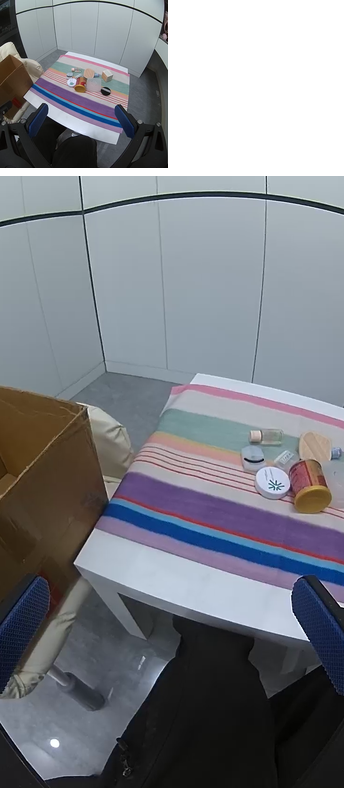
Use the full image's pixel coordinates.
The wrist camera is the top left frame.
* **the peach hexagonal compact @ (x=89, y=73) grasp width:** 6 centimetres
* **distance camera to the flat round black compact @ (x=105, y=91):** 40 centimetres
